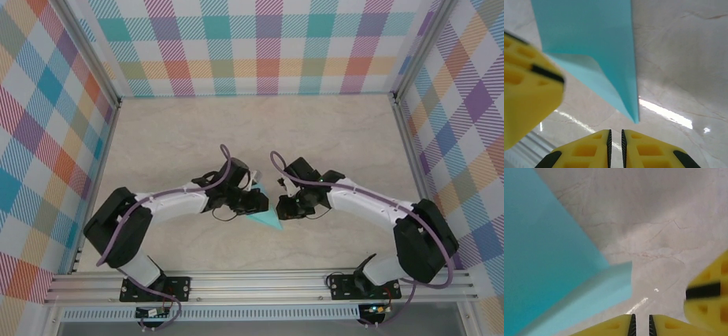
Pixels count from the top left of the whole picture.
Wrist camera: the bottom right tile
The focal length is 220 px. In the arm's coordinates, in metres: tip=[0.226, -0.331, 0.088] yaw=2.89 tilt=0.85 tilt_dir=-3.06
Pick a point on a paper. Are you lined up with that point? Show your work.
Paper: at (517, 253)
Spot straight below the gripper: (561, 283)
Error right in the image ≈ -0.024 m
Error up in the image ≈ 0.024 m
Image right, in the arm's axes = (cos(yaw), sin(yaw)) = (cos(2.89), sin(2.89)) = (-0.969, 0.249)
Image up, in the arm's axes = (-sin(yaw), cos(yaw)) = (-0.249, -0.969)
Move = error right × image right + error up × image up = -0.024 × (-0.969, 0.249) + 0.024 × (-0.249, -0.969) = (0.017, -0.029) m
Target = tip + move = (0.226, -0.331) + (0.017, -0.029) = (0.243, -0.360) m
Length of the move = √(0.017² + (-0.029)²) = 0.034 m
Lined up (within 0.02 m)? 0.034 ≥ 0.02, so no
